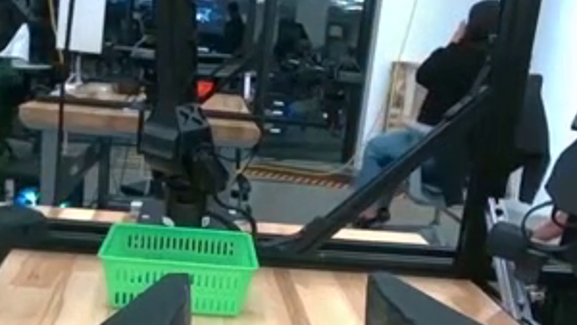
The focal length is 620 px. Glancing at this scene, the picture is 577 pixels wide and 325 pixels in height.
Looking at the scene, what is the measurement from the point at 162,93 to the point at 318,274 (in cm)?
28.3

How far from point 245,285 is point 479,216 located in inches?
13.36

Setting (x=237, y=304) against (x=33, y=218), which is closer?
(x=33, y=218)

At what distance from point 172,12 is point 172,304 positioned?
0.624 meters

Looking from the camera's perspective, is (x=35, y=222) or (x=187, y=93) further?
(x=187, y=93)

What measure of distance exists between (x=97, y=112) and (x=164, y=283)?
6.434 ft

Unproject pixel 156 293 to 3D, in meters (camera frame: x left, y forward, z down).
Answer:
(0.020, 0.093, 0.020)

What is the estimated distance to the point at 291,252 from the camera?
2.520 ft

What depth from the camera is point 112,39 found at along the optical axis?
2.220 meters

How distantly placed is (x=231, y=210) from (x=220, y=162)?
2.58 inches

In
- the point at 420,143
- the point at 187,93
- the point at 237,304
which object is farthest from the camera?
the point at 420,143

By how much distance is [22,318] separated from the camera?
0.541 metres

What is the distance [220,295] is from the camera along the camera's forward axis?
0.595m

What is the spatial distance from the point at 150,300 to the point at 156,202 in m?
0.699

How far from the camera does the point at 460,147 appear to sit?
32.64 inches

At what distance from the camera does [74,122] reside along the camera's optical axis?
195.0 cm

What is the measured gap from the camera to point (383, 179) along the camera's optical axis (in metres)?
0.765

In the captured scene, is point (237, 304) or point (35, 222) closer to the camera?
point (35, 222)

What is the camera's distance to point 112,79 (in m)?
2.338

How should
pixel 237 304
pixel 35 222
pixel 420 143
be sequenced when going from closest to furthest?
pixel 35 222
pixel 237 304
pixel 420 143

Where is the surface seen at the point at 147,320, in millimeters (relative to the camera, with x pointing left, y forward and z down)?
(19, 82, 21)

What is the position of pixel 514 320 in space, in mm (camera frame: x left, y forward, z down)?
(-245, 700, 173)

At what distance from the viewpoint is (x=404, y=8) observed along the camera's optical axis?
472.4 centimetres
